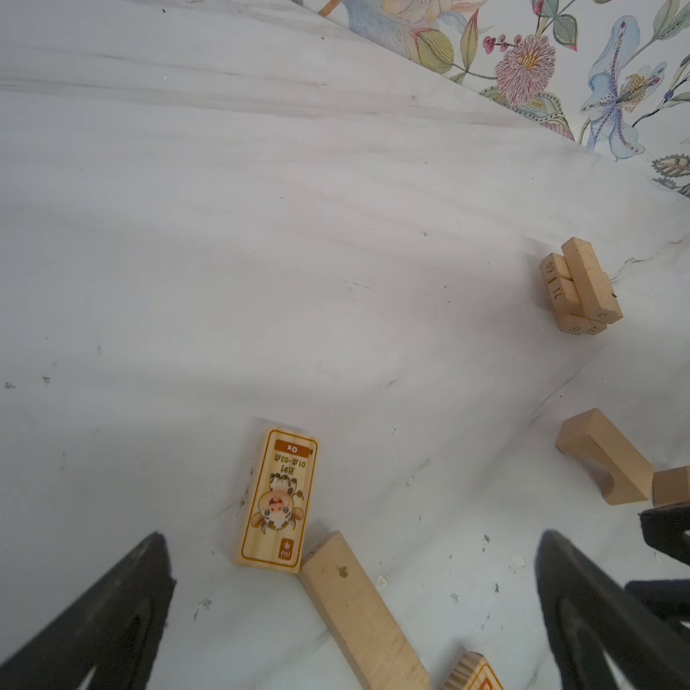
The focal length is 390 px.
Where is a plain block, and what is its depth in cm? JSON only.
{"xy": [358, 609], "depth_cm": 18.0}
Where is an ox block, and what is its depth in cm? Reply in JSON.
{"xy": [277, 498], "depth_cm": 18.8}
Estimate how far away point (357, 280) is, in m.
0.291
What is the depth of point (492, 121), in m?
0.512
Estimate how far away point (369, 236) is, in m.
0.317
